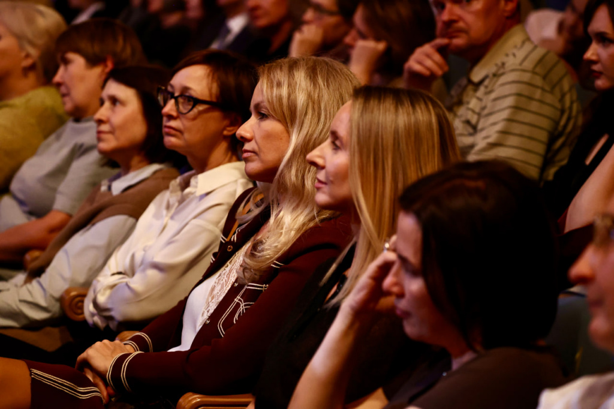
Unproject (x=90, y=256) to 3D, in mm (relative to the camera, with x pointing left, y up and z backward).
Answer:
(804, -193, -5242)

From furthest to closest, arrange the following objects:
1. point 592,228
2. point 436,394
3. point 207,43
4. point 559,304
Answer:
point 207,43, point 592,228, point 559,304, point 436,394

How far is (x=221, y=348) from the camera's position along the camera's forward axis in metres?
3.33

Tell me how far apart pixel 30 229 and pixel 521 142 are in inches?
93.9

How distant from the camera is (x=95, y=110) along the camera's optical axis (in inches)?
265

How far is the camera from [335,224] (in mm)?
3529

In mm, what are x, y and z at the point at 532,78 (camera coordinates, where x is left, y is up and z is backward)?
(-779, 435, -4879)

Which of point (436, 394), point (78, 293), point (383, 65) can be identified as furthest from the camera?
point (383, 65)

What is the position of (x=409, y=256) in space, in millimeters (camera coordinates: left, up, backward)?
(-160, -81, -2201)

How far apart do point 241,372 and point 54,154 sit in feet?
11.4

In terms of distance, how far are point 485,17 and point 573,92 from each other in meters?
0.55

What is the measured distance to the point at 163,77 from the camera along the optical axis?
18.5ft

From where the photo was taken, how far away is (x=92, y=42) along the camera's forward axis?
261 inches

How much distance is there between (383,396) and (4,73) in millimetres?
5293

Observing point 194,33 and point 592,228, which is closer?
point 592,228

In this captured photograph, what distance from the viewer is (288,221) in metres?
3.58

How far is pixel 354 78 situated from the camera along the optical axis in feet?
12.6

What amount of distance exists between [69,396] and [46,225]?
8.99 ft

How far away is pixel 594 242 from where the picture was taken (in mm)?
1863

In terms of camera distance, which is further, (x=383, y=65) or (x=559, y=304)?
(x=383, y=65)

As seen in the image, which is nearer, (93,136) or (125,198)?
(125,198)

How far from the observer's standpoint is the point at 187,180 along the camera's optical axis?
5.07 meters

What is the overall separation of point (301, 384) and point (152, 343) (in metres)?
1.63
